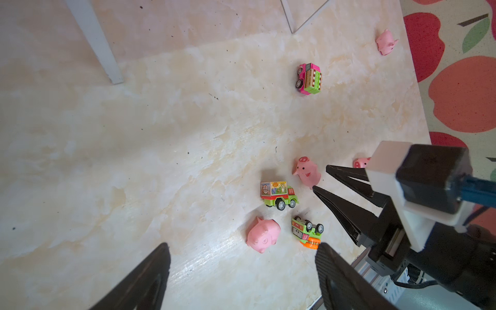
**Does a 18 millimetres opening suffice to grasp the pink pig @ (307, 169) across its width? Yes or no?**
No

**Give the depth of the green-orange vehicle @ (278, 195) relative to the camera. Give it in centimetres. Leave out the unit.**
24.3

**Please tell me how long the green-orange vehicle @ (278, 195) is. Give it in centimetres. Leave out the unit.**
5.1

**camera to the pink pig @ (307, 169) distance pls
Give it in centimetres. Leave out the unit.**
26.8

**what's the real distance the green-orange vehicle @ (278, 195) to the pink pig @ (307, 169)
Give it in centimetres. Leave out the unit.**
6.5

